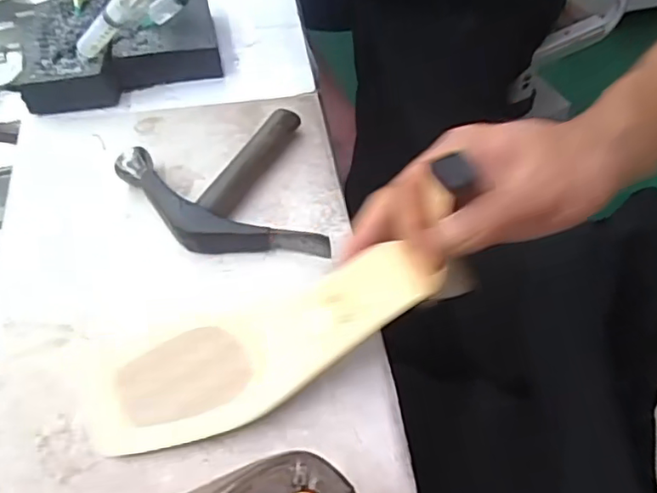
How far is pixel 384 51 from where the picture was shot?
2.500 feet

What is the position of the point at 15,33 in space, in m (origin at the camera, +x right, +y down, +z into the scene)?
(-0.363, -0.247, 0.680)

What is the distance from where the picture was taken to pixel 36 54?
19.56 inches

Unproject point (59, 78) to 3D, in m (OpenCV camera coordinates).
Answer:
(-0.221, -0.138, 0.483)

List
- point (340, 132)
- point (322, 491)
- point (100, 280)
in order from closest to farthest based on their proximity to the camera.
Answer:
point (322, 491) < point (100, 280) < point (340, 132)

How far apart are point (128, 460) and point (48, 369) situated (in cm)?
8.3

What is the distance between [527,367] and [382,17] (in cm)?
47.2

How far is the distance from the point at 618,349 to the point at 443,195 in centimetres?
29.6

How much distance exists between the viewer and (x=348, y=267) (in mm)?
344

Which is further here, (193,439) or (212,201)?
(212,201)

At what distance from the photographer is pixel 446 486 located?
51.7 cm

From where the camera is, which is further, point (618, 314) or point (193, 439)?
point (618, 314)

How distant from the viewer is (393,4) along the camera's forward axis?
0.748 meters

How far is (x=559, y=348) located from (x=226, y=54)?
15.42 inches

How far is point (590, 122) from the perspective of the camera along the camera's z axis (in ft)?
1.071

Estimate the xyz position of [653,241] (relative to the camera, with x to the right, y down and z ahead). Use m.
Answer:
(0.272, -0.004, 0.491)

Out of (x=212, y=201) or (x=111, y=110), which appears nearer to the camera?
(x=212, y=201)

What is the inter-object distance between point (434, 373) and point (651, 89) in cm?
28.6

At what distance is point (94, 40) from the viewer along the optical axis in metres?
0.467

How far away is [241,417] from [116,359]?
91 millimetres

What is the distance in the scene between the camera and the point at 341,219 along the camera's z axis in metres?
0.414

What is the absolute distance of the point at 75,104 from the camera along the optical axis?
1.597 feet

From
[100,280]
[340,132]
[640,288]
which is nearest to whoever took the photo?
[100,280]
